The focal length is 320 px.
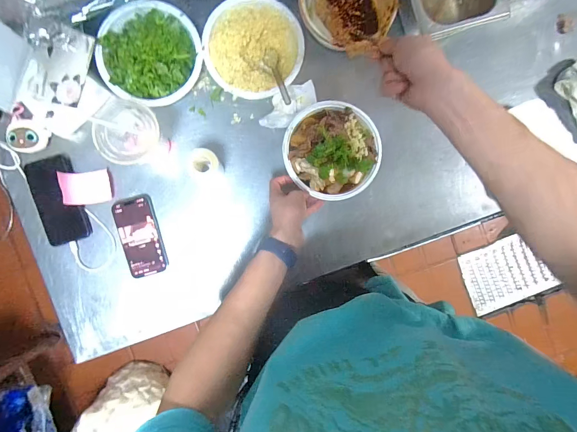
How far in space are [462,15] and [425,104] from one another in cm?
39.1

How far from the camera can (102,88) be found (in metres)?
0.557

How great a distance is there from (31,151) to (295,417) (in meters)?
0.625

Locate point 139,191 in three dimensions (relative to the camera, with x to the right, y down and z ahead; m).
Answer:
(-0.277, -0.046, 0.592)

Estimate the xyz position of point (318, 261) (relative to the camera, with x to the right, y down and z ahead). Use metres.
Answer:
(0.058, 0.088, 0.622)

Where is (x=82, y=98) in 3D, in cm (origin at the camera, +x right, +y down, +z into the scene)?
(-35.2, -20.0, 54.0)

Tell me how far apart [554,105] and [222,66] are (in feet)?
2.158

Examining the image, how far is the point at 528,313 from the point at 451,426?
1.564 meters

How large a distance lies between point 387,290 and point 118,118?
0.486 meters

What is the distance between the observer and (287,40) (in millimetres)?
594

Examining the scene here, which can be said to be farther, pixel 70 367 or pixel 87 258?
pixel 70 367

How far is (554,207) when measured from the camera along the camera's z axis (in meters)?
0.291

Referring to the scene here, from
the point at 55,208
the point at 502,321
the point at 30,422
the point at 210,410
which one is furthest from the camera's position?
the point at 502,321

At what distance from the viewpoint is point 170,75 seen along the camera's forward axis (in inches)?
21.48

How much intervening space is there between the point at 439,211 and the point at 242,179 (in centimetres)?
39.5

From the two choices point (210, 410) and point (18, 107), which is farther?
point (18, 107)

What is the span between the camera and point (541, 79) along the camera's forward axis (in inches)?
25.40

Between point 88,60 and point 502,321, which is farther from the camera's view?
point 502,321

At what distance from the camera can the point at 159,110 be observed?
58.4 centimetres

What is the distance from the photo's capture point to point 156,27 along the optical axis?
1.791 feet

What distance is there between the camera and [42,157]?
57.4cm

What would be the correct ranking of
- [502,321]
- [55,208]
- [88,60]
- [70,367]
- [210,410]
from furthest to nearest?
1. [502,321]
2. [70,367]
3. [55,208]
4. [88,60]
5. [210,410]

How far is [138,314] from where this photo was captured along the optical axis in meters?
0.604
